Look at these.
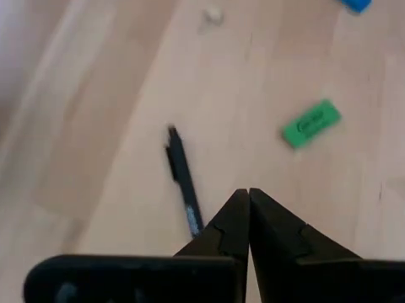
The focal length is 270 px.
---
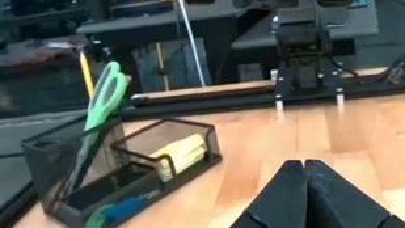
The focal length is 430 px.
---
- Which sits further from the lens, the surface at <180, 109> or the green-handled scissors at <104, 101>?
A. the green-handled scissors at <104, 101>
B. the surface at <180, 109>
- B. the surface at <180, 109>
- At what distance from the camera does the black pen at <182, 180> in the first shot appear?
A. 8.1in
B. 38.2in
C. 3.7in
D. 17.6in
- A. 8.1in
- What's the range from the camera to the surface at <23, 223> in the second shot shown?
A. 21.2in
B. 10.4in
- A. 21.2in
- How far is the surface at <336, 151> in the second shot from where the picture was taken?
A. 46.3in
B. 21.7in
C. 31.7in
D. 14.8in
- B. 21.7in
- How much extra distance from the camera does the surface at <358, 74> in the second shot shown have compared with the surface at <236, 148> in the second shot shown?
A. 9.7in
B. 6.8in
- B. 6.8in
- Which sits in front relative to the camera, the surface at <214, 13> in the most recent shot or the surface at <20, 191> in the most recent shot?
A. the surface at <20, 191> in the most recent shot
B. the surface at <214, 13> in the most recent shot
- A. the surface at <20, 191> in the most recent shot
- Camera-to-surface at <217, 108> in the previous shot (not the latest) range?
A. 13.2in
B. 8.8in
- B. 8.8in
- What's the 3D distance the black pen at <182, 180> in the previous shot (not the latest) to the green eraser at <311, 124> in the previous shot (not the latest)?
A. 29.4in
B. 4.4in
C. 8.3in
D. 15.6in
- B. 4.4in
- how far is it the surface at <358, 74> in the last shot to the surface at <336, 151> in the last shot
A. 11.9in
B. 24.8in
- A. 11.9in
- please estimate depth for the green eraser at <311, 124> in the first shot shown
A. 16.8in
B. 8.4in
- B. 8.4in
